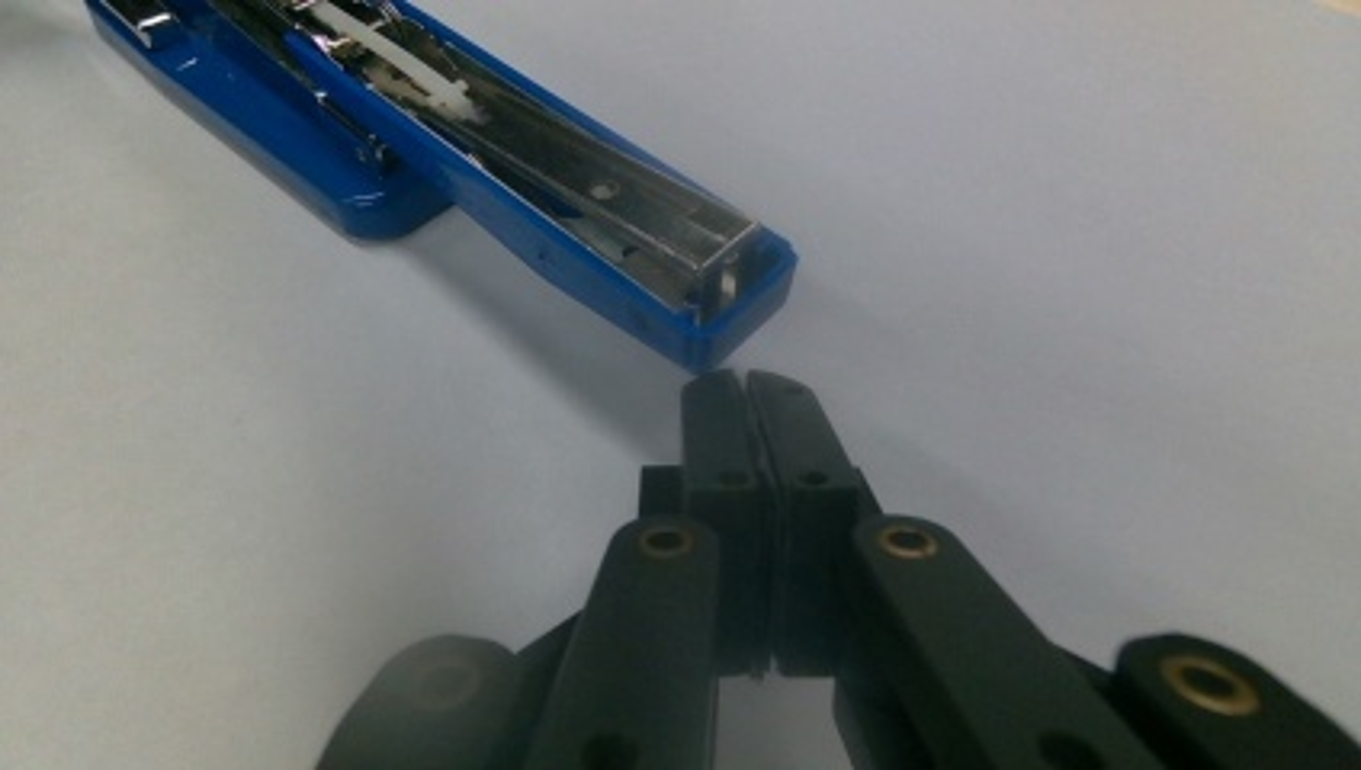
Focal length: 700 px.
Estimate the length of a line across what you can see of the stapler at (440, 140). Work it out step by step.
Physical size ~ 4.6 cm
Edge pixels: (377, 241), (492, 59)
Size in the image = sqrt((492 - 377)**2 + (241 - 59)**2) = 215 px
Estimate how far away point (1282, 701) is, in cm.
5.2
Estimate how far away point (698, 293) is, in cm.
10.1
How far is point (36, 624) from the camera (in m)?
0.110
